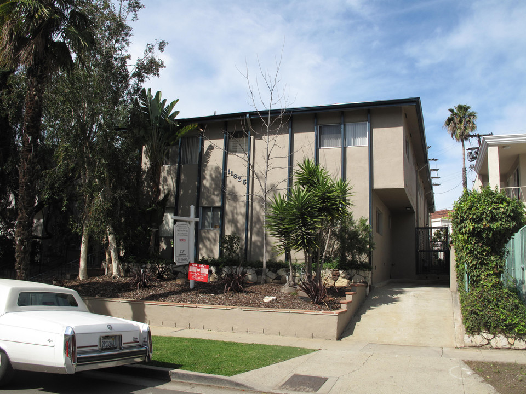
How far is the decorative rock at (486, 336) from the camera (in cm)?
875.8
